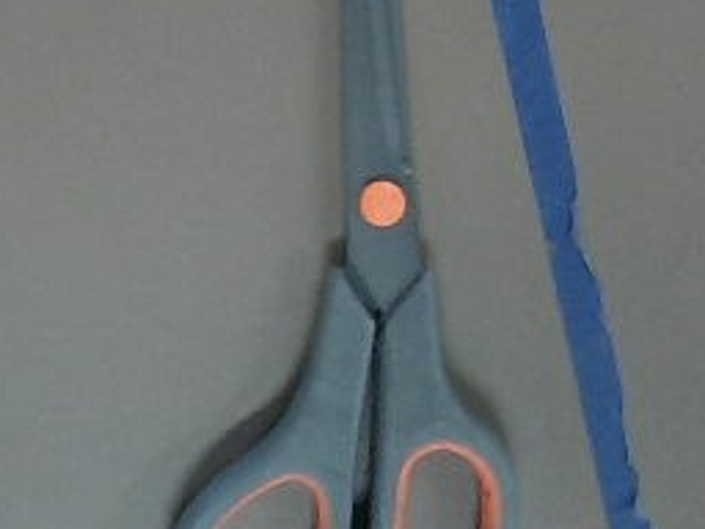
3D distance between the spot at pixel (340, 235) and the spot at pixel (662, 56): 79 mm
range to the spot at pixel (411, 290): 285 mm
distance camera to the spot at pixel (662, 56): 283 mm
